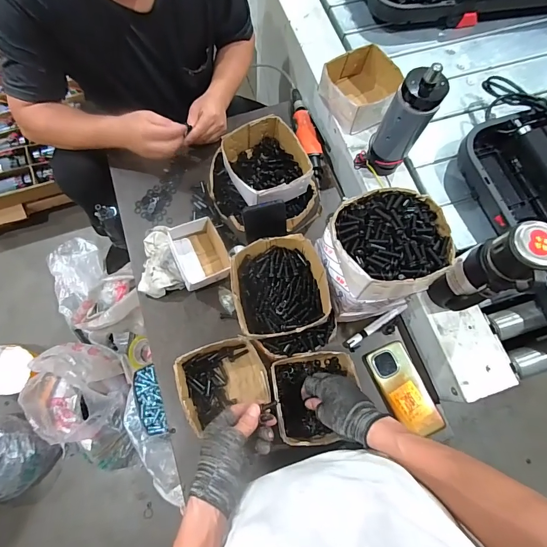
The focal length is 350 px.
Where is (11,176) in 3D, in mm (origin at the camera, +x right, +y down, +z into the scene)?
(-966, -358, 1253)

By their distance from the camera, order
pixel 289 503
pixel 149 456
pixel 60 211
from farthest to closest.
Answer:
pixel 60 211 > pixel 149 456 > pixel 289 503

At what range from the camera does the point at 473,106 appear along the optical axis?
0.79m

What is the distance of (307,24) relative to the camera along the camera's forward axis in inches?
33.65

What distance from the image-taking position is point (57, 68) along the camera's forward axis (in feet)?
2.37

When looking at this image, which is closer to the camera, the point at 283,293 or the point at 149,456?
the point at 283,293

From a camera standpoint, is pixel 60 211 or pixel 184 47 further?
pixel 60 211

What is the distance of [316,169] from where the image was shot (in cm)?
77.5

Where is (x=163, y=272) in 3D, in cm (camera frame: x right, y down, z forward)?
(-21.8, -0.3, 69.3)

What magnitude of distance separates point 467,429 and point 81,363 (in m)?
1.32

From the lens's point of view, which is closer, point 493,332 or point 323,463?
point 323,463

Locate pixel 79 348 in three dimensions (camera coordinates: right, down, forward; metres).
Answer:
(-0.627, 0.240, 1.134)

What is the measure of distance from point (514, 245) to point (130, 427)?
3.155 ft

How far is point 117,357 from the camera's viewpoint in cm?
117.9

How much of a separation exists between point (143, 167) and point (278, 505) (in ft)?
2.33

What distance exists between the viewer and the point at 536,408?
52.27 inches

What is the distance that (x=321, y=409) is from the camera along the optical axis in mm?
571

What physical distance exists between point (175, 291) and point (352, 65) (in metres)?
0.62

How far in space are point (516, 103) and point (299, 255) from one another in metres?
0.59

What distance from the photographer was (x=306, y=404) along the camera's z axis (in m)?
0.62

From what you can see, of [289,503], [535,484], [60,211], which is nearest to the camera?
[289,503]

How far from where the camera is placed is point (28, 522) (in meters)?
1.14

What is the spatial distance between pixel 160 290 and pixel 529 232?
0.59 m
